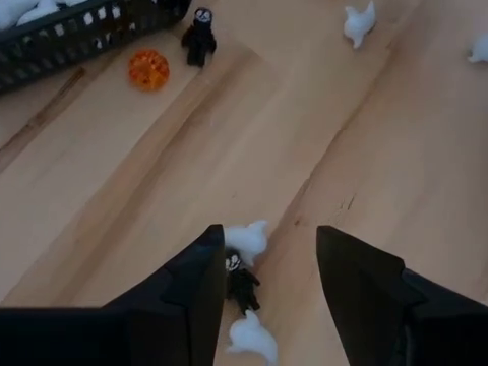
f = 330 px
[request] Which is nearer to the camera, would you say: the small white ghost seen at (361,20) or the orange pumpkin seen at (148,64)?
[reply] That's the orange pumpkin.
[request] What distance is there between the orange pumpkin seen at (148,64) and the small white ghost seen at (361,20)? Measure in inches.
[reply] It's about 5.7 in.
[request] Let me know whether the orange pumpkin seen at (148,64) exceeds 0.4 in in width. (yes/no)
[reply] Yes.
